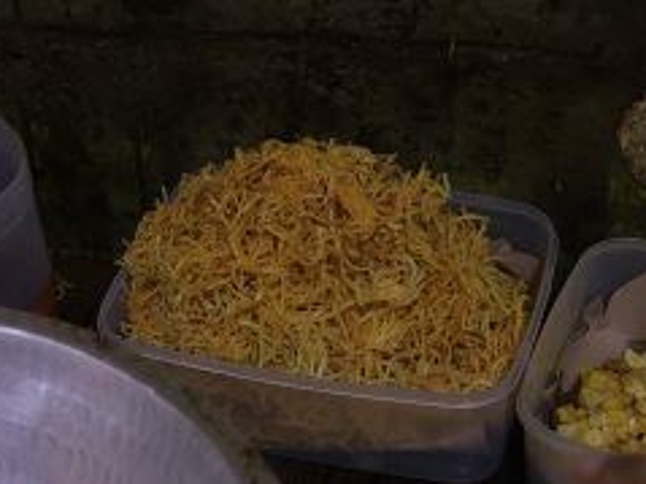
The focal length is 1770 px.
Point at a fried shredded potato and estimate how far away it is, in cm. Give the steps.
Pixel: (323, 271)
Edge pixels: (133, 239), (523, 304)
Apparent span = sqrt((523 - 133)**2 + (304 - 239)**2) = 395 px
True span ~ 21.2 cm
Distance = focal length * true span / apparent span = 1770 * 21.2 / 395 = 95.0 cm
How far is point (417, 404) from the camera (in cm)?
90.9
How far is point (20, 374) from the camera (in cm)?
72.8
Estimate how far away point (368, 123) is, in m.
1.01
